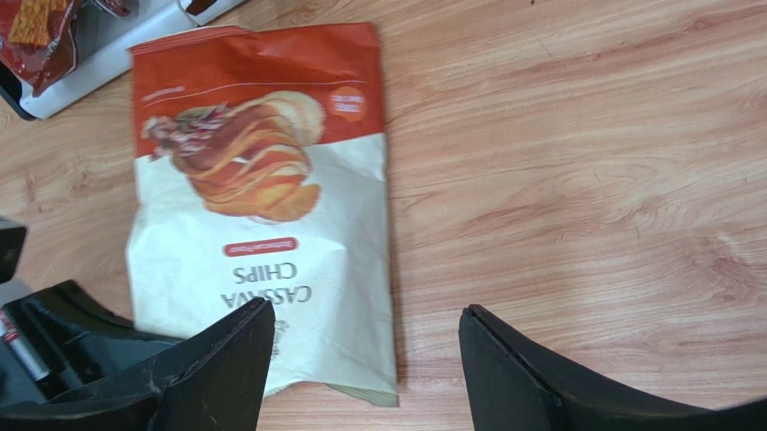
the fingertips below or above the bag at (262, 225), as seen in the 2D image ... below
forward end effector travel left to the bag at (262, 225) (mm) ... 135
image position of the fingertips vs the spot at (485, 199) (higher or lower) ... lower
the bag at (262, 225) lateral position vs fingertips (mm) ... left by 68
